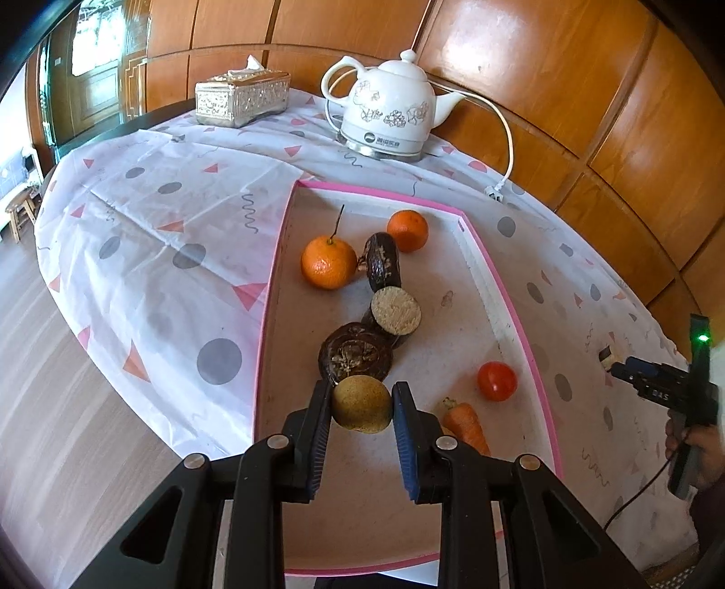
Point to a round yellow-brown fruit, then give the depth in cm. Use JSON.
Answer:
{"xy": [361, 403], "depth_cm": 10.5}

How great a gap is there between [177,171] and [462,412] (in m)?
0.412

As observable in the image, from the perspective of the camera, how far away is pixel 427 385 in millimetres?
183

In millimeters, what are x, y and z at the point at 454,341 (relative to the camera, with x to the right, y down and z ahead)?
(74, 21, 211)

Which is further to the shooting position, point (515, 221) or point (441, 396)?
point (515, 221)

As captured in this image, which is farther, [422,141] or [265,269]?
[422,141]

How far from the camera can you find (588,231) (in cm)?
42.4

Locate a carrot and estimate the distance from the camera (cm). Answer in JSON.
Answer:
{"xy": [467, 426], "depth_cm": 15.0}

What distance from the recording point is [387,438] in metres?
0.155

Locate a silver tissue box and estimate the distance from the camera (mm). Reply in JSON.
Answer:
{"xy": [243, 98], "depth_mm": 349}

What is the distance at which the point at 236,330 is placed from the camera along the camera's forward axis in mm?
174

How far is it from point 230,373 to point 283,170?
25.5cm

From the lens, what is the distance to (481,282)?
0.251 metres

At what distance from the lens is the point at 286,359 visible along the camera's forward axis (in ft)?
0.556

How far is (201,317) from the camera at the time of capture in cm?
17.2

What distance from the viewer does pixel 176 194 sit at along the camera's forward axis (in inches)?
9.69

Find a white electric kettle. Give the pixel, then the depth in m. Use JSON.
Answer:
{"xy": [390, 113], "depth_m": 0.334}

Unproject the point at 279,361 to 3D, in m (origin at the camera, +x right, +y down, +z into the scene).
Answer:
(-0.050, 0.029, 0.168)

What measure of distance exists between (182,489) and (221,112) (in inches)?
21.72

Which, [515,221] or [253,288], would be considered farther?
[515,221]

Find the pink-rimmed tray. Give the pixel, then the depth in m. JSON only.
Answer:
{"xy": [512, 313], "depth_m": 0.210}

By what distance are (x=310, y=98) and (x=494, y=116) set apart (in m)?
0.407

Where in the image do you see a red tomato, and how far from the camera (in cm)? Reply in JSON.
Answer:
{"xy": [497, 381], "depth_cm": 17.3}
